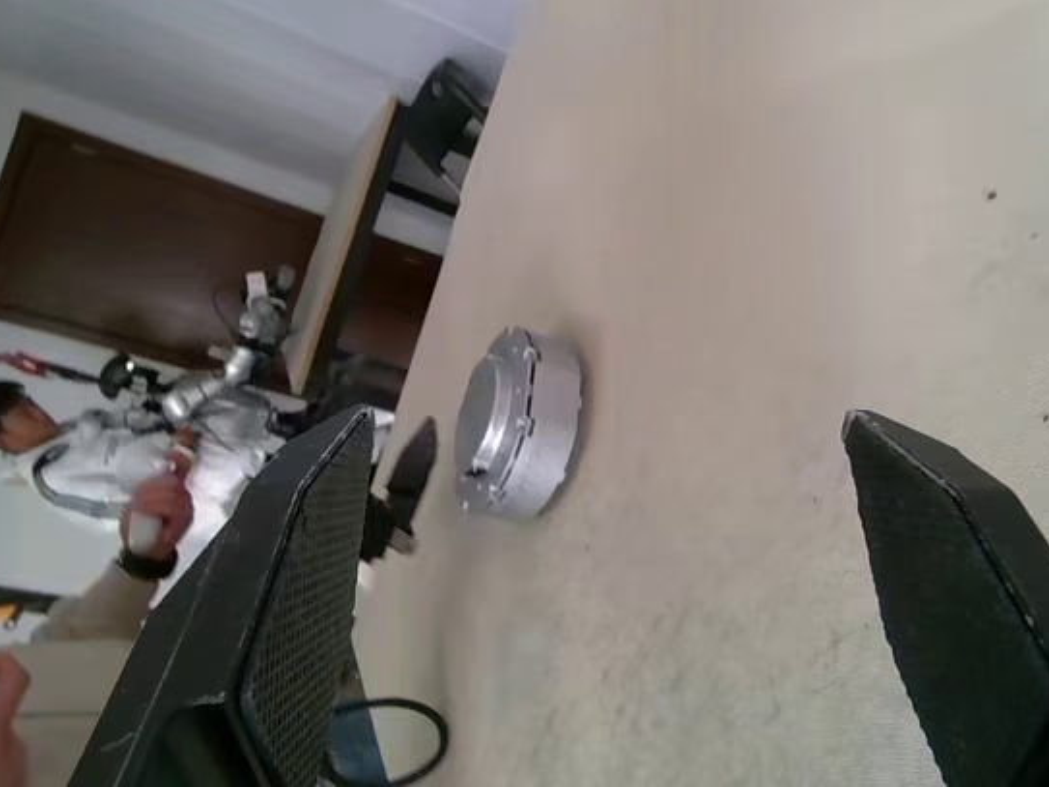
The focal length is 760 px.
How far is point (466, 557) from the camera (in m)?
0.463
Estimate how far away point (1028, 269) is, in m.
0.189
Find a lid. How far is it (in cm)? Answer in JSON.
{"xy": [518, 426], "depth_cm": 37.3}
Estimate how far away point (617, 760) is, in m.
0.276
